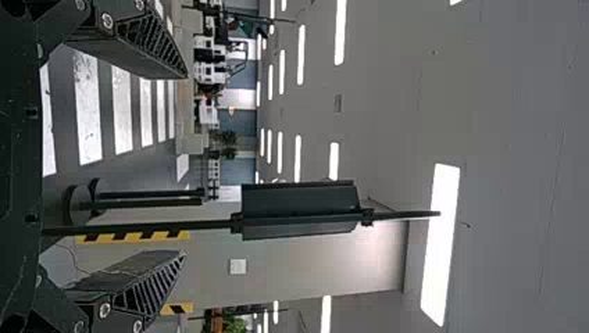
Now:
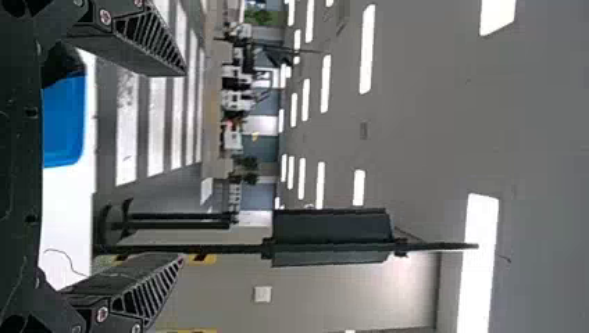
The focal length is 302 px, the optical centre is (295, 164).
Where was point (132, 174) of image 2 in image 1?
[98, 152]
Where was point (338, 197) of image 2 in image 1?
[314, 170]
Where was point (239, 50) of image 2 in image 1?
[211, 19]
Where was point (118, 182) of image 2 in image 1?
[82, 161]
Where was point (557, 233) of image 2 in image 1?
[510, 199]
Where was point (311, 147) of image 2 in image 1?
[288, 121]
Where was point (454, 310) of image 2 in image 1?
[420, 272]
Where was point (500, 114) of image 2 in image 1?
[465, 85]
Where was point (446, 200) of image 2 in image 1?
[414, 170]
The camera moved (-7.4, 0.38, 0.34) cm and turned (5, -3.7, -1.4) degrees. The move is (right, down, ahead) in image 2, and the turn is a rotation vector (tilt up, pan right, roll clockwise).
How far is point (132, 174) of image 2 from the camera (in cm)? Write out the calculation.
Same point in image 1: (98, 152)
Lens distortion: small
With the camera's turn undone = (98, 152) rotated by (-5, 3.7, 1.4) degrees = (125, 174)
Disparity in x = 125 - 132 = -7 px, too small to triangulate
Estimated depth ~ 255.9 cm
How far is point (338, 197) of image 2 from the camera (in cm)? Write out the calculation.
Same point in image 1: (314, 170)
Lens distortion: small
With the camera's turn undone = (314, 170) rotated by (-5, 3.7, 1.4) degrees = (333, 197)
Disparity in x = 333 - 338 = -5 px, too small to triangulate
Estimated depth ~ 548.8 cm
